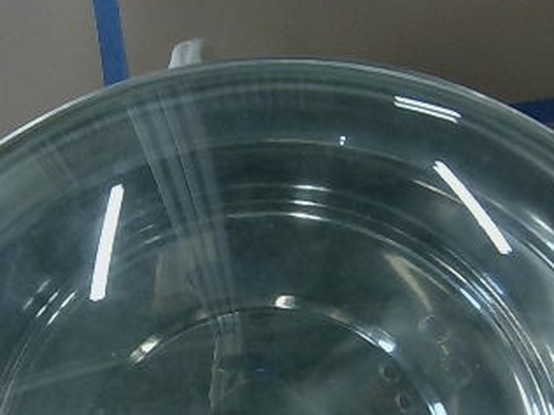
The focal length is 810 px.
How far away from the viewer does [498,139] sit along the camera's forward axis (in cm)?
19.9

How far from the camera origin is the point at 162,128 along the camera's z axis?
0.688 ft

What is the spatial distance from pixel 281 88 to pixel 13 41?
0.580ft

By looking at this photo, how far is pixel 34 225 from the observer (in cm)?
21.1

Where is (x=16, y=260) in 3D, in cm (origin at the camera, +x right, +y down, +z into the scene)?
(-6.9, 1.4, 21.3)

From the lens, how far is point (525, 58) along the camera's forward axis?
1.119ft

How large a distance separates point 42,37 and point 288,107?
0.554ft

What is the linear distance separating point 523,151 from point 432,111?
0.024 meters

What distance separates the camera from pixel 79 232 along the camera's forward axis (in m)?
0.221

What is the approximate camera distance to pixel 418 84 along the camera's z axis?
0.200m

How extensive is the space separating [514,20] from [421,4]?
3.8 centimetres

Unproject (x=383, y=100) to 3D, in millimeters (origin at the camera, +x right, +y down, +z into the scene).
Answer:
(26, -26, 204)

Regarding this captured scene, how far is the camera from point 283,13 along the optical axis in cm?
34.2

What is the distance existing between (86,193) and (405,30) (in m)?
0.177

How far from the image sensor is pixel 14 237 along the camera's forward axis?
0.688 ft

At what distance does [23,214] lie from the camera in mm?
208

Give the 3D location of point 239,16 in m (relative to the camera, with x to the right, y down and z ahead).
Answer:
(-0.016, -0.078, 0.341)
